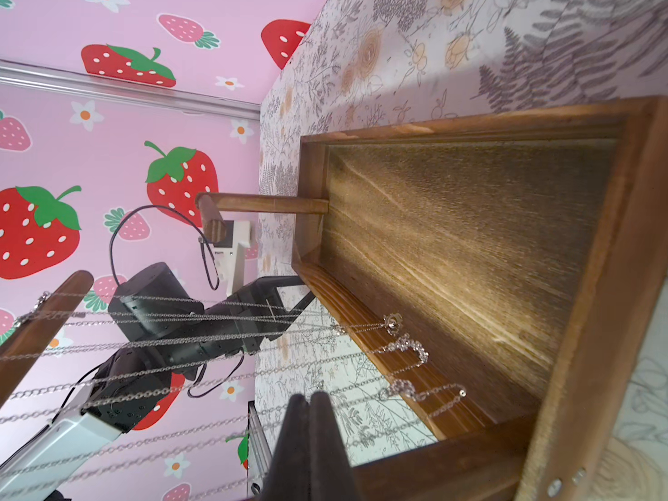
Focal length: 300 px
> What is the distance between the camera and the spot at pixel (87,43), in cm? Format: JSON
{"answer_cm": 49.1}
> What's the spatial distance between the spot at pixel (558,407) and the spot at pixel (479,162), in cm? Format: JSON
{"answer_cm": 12.0}
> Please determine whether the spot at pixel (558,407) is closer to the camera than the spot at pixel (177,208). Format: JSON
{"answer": true}
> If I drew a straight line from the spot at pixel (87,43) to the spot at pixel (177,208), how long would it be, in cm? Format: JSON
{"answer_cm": 33.7}
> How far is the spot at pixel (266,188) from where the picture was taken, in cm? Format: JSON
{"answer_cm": 66.1}
